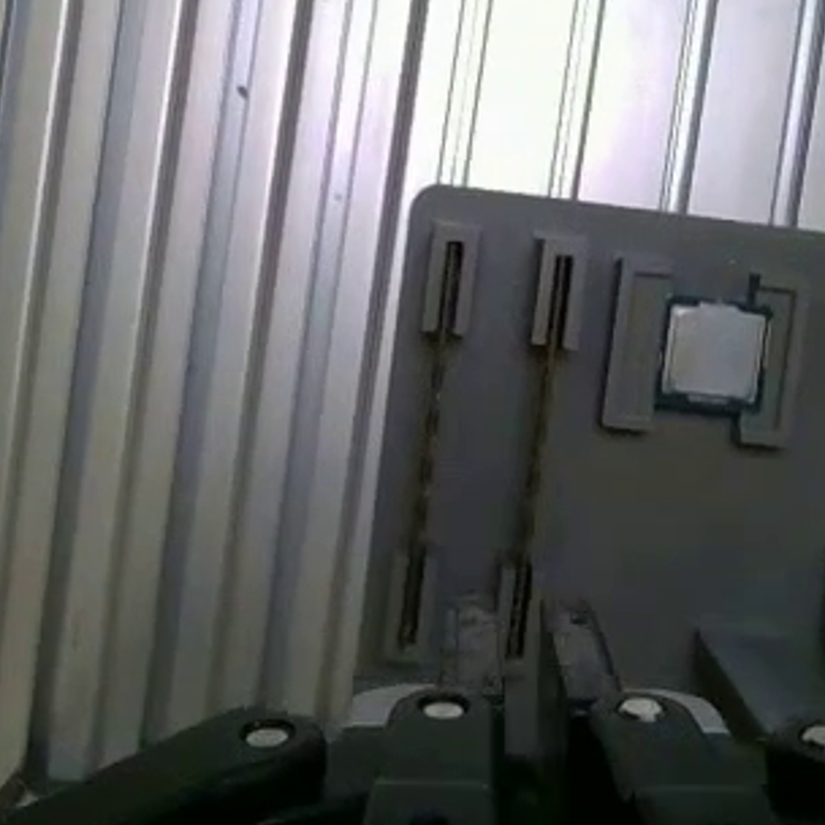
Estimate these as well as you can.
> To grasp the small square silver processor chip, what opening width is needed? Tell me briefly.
Around 3.2 centimetres, I'd say.
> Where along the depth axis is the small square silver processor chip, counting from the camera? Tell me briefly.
Somewhere near 35.9 centimetres.
